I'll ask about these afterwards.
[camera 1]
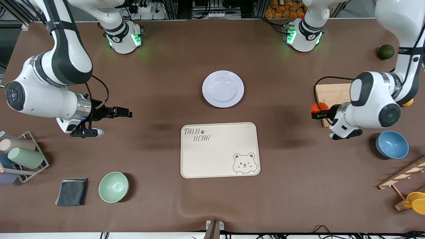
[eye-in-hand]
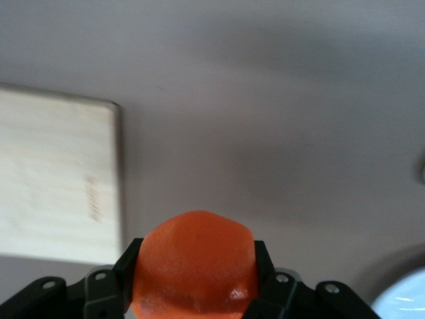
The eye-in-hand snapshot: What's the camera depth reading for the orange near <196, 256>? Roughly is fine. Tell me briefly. Depth: 0.13 metres.
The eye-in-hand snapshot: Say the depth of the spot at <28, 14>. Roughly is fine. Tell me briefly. Approximately 0.21 metres.
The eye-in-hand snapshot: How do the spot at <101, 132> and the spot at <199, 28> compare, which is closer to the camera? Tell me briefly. The spot at <199, 28>, it seems.
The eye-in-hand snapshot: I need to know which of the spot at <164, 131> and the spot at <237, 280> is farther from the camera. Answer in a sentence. I think the spot at <164, 131>.
